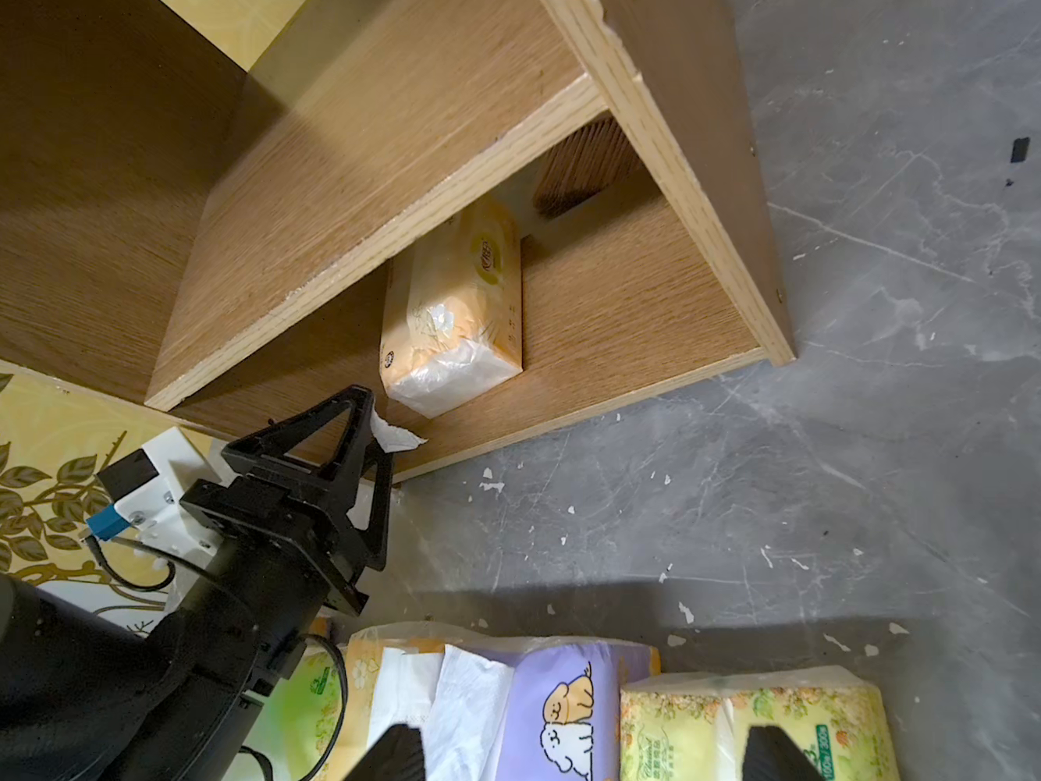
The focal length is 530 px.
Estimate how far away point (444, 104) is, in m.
0.185
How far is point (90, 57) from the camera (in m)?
0.303
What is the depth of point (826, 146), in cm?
29.0
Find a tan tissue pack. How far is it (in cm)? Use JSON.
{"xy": [451, 324], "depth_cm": 32.2}
